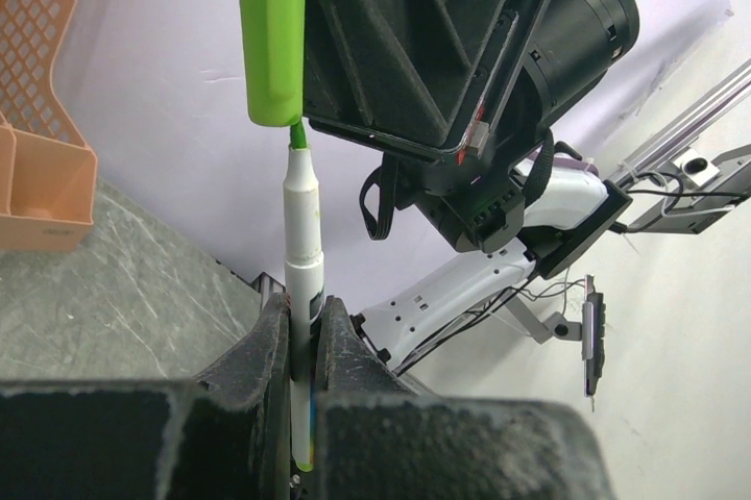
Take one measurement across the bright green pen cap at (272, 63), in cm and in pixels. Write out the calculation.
Physical size ≈ 1.0 cm
Opposite edges: (245, 63), (303, 63)
Size in the image = 303 − 245 = 58 px
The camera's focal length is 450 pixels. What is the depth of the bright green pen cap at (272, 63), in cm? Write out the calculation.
Distance = focal length × physical size ÷ size in the image = 450 × 1.0 ÷ 58 = 7.8 cm
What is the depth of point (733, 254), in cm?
108.6
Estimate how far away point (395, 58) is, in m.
0.103
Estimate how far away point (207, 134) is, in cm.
65.5
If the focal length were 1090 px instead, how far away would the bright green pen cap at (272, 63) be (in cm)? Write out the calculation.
Distance = focal length × physical size ÷ size in the image = 1090 × 1.0 ÷ 58 = 18.8 cm
